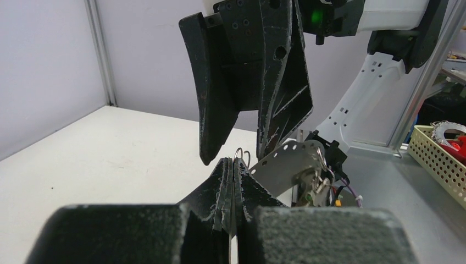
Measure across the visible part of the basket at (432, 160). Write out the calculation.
Real span ≈ 7.2 cm
Edges: (432, 176), (452, 156)
Apparent span = sqrt((452 - 432)^2 + (176 - 156)^2) = 28 px
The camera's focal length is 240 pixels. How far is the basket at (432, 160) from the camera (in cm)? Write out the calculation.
Distance from the camera = focal length * real span / apparent span = 240 * 7.2 / 28 = 61.7 cm
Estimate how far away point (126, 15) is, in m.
0.769
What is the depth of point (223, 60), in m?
0.209
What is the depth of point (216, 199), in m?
0.083
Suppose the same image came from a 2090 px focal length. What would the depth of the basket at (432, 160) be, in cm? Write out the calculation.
Distance from the camera = focal length * real span / apparent span = 2090 * 7.2 / 28 = 537.4 cm
